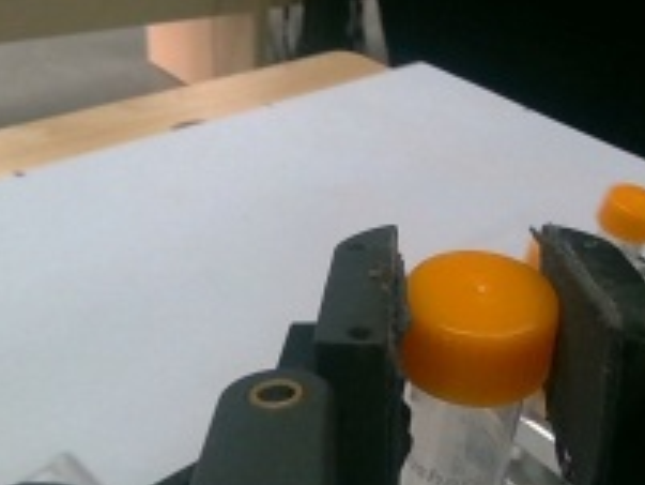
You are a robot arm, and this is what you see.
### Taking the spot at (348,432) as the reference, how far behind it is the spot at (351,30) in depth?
The spot at (351,30) is 156.2 cm farther back.

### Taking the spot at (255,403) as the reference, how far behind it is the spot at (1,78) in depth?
The spot at (1,78) is 213.6 cm farther back.

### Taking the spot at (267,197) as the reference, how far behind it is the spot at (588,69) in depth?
The spot at (588,69) is 73.0 cm farther back.

